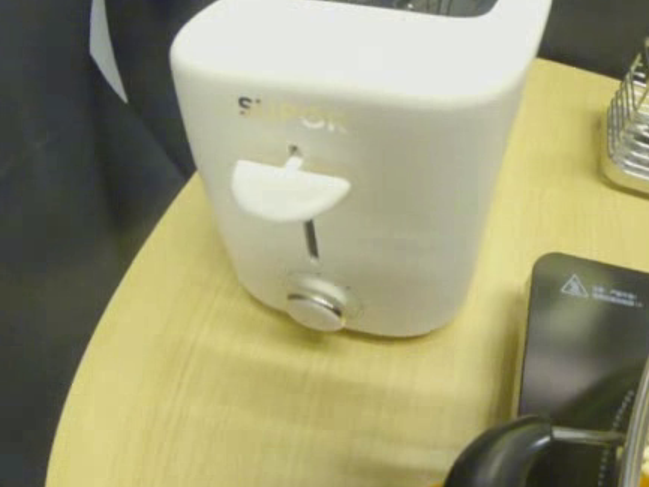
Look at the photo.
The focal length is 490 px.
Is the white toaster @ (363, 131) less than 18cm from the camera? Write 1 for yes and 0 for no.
1
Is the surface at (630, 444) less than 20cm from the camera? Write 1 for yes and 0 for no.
1
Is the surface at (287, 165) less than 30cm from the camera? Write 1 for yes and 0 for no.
1
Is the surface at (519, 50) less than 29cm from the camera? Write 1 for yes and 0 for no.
1
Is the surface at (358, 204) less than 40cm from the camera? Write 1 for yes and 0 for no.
1
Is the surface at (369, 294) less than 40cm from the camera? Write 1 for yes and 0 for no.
1
